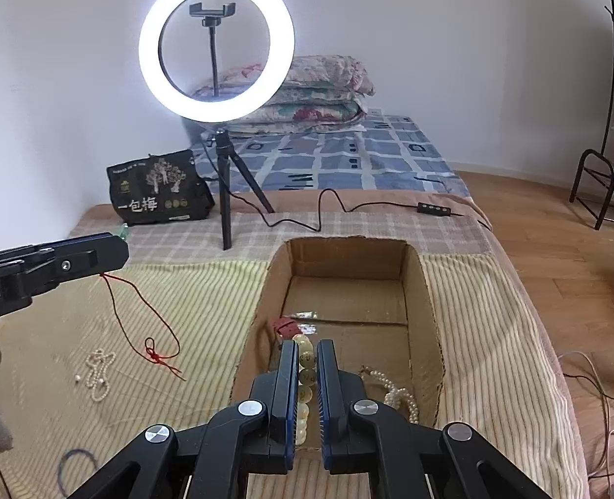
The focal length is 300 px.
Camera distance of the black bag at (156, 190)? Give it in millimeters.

approx. 575 millimeters

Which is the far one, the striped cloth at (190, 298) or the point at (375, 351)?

the striped cloth at (190, 298)

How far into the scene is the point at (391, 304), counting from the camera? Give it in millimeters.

approx. 364 millimeters

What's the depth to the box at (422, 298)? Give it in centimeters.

approx. 30.9 centimeters

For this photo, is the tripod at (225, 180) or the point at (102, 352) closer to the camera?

the point at (102, 352)

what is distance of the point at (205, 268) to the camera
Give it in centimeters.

approx. 46.0 centimeters

